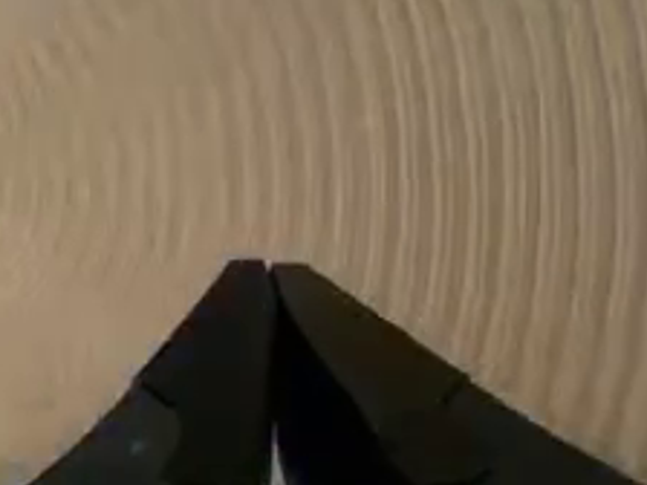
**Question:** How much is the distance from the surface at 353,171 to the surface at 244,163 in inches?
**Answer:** 0.7 inches.

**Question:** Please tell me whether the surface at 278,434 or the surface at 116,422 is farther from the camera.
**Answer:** The surface at 278,434.

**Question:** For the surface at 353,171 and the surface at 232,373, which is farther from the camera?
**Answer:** The surface at 353,171.

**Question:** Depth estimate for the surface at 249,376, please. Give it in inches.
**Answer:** 3.0 inches.

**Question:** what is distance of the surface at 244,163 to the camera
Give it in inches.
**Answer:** 6.2 inches.

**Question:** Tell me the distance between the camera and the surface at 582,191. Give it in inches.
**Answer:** 5.6 inches.

